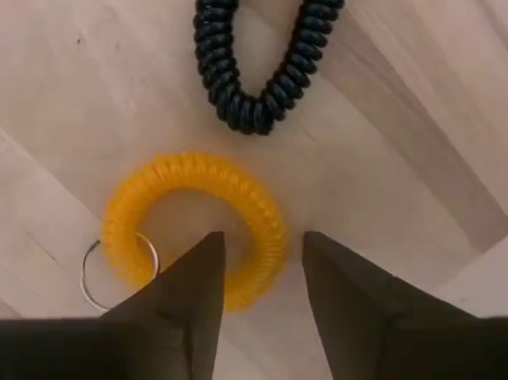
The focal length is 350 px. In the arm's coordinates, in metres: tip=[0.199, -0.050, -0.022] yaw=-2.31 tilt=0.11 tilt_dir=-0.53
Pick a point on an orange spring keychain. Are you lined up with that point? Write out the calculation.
Orange spring keychain: at (184, 223)
Where the gripper would land: (267, 235)
Offset right in the picture: about -0.028 m
Offset up in the picture: about 0.001 m
Picture right, in the arm's axes = (cos(yaw), sin(yaw)) = (cos(-2.31), sin(-2.31)) = (-0.674, -0.739)
Picture up, in the arm's axes = (-sin(yaw), cos(yaw)) = (0.739, -0.674)
Move = offset right * picture right + offset up * picture up = -0.028 * (-0.674, -0.739) + 0.001 * (0.739, -0.674) = (0.020, 0.020) m
New position = tip + move = (0.199, -0.050) + (0.020, 0.020) = (0.219, -0.030) m
Distance to move = sqrt(0.020^2 + 0.020^2) = 0.028 m
Lined up (within 0.02 m)? 0.028 >= 0.02, so no
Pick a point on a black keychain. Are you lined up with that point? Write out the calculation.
Black keychain: at (265, 53)
Where the gripper would land: (267, 235)
Offset right in the picture: about -0.002 m
Offset up in the picture: about 0.058 m
Picture right, in the arm's axes = (cos(yaw), sin(yaw)) = (cos(-2.31), sin(-2.31)) = (-0.674, -0.739)
Picture up, in the arm's axes = (-sin(yaw), cos(yaw)) = (0.739, -0.674)
Move = offset right * picture right + offset up * picture up = -0.002 * (-0.674, -0.739) + 0.058 * (0.739, -0.674) = (0.044, -0.038) m
New position = tip + move = (0.199, -0.050) + (0.044, -0.038) = (0.243, -0.088) m
Distance to move = sqrt(0.044^2 + (-0.038)^2) = 0.058 m
Lined up (within 0.02 m)? 0.058 >= 0.02, so no
